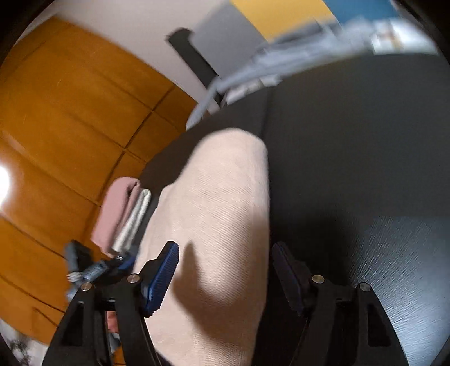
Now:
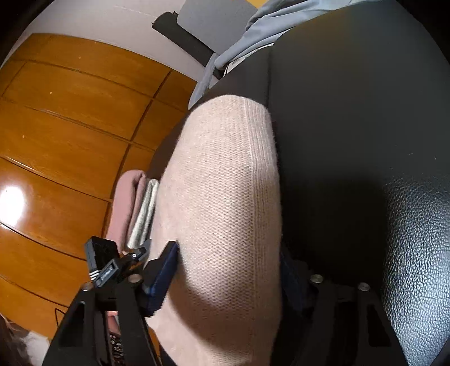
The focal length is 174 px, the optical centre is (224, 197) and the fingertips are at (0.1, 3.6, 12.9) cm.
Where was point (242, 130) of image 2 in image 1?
[247, 160]
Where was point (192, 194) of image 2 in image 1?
[206, 204]
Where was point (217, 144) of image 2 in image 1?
[227, 168]
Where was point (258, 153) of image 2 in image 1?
[257, 179]
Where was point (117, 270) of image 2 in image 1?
[106, 270]
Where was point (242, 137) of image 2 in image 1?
[247, 166]
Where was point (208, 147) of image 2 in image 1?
[219, 169]
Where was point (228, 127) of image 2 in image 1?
[236, 156]
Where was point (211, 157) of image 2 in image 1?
[222, 177]
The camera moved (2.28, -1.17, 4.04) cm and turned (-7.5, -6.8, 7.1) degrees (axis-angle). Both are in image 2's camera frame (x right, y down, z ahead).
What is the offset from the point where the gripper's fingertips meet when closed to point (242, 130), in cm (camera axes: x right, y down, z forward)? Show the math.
In image 1: (247, 160)
Lens distortion: small
With the camera's turn undone = (247, 160) rotated by (7.5, 6.8, -7.1) degrees = (263, 130)
Shift in x = 263 − 242 = 21 px
Pixels from centre = 263 − 224 = 39 px
Depth = (focal length × move right − pixels from centre × move ahead) ÷ shift = (174 × 2.28 − 39 × 4.04) ÷ 21 = (396.72 − 157.56) ÷ 21 = 239.16 ÷ 21 = 11.4 cm
Right of the camera ≈ 1.2 cm
Down from the camera ≈ -4.7 cm
From the fingertips = (right, down, depth) − fingertips = (1.2, -4.7, 11.4) − (0.1, 3.6, 12.9) = (1.1, -8.3, -1.5) cm
Between the fingers? no
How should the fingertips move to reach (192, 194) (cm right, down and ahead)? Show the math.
In image 1: (206, 204)
Lens distortion: small
With the camera's turn undone = (206, 204) rotated by (7.5, 6.8, -7.1) degrees = (226, 182)
Shift in x = 226 − 192 = 34 px
Pixels from centre = 226 − 224 = 2 px
Depth = (focal length × move right − pixels from centre × move ahead) ÷ shift = (174 × 2.28 − 2 × 4.04) ÷ 34 = (396.72 − 8.08) ÷ 34 = 388.64 ÷ 34 = 11.4 cm
Right of the camera = (x − centre x) × depth ÷ focal length = (192 − 224) × 11.4 ÷ 174 = -2.1 cm
Down from the camera = (y − centre y) × depth ÷ focal length = (194 − 197) × 11.4 ÷ 174 = -0.2 cm
From the fingertips = (right, down, depth) − fingertips = (-2.1, -0.2, 11.4) − (0.1, 3.6, 12.9) = (-2.2, -3.8, -1.5) cm
Between the fingers? no
